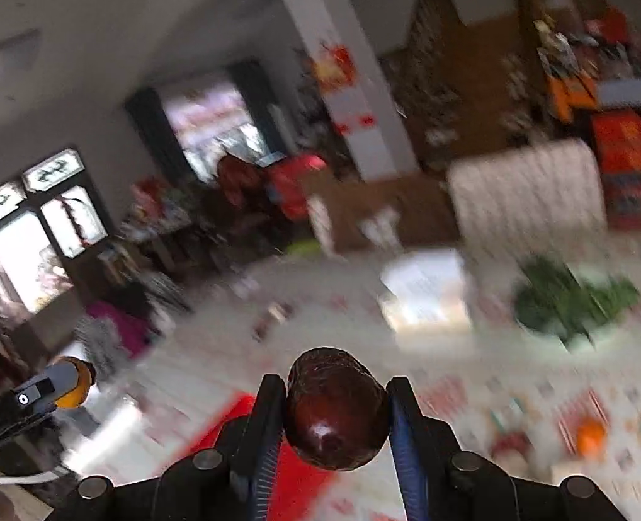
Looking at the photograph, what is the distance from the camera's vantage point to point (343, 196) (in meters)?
1.255

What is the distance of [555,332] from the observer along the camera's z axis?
432mm

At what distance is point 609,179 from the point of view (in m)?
1.766

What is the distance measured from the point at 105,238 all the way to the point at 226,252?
7.364 feet

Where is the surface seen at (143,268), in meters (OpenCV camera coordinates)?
(-2.315, 0.073, 4.698)

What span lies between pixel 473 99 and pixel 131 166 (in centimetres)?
456.9

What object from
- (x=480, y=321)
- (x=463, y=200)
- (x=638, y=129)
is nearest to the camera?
(x=480, y=321)

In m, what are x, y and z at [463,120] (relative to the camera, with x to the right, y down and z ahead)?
(1.424, -1.432, 3.543)

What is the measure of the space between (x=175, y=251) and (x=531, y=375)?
4414mm

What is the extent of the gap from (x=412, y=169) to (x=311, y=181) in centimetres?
83.1

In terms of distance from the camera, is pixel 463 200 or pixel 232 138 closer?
pixel 463 200

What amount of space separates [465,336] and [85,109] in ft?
18.159

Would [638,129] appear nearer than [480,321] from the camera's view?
No

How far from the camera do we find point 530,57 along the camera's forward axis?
2405 mm

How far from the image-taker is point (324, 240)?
1340mm

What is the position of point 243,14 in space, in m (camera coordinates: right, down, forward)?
(-0.940, -3.006, 3.951)

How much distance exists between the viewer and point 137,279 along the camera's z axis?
4.650ft

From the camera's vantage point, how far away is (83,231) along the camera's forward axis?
178.33 inches

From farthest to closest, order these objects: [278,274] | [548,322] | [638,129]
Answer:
[638,129]
[278,274]
[548,322]

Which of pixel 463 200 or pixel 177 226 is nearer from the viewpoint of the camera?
pixel 463 200

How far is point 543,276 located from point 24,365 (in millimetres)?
4697

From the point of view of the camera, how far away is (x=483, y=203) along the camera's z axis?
988 millimetres

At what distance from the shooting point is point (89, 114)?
4.473m
